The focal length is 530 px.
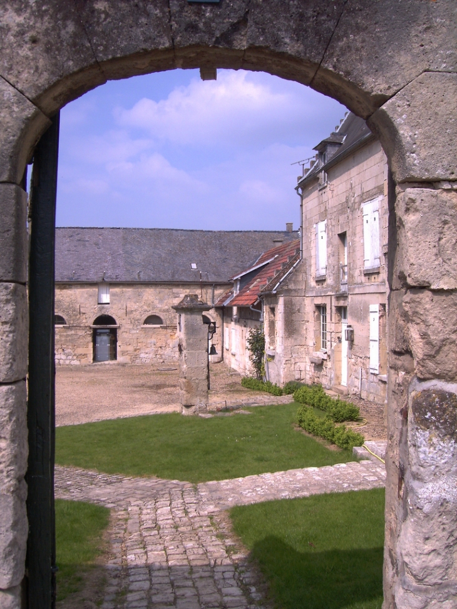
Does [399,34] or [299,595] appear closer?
[399,34]

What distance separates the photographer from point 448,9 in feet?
8.35

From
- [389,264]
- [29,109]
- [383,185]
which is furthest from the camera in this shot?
[383,185]

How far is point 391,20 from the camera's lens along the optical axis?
254 cm

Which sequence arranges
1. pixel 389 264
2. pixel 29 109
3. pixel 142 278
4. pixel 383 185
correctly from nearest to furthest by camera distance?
1. pixel 29 109
2. pixel 389 264
3. pixel 383 185
4. pixel 142 278

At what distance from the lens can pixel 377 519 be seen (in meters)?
5.18

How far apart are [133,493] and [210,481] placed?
39.8 inches

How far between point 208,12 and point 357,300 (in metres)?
10.4

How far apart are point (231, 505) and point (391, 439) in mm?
3654

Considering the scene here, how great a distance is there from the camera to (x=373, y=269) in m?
11.6

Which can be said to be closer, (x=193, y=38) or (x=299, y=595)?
(x=193, y=38)

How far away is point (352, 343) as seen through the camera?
12688 millimetres

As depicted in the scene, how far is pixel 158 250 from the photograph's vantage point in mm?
26984

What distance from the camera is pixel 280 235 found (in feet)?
95.3

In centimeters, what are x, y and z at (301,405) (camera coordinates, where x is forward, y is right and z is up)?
(1205, 165, -228)

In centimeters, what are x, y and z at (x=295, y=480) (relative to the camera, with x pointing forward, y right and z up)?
(671, 85, -221)

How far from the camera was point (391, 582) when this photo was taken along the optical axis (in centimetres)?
266

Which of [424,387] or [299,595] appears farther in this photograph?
[299,595]

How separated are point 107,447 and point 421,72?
806 centimetres

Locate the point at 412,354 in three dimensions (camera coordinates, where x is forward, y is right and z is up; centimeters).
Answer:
(254, 88, -24)

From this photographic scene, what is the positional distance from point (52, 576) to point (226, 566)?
2195 millimetres

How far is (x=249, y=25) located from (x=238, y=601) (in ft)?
12.5

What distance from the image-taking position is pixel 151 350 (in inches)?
979
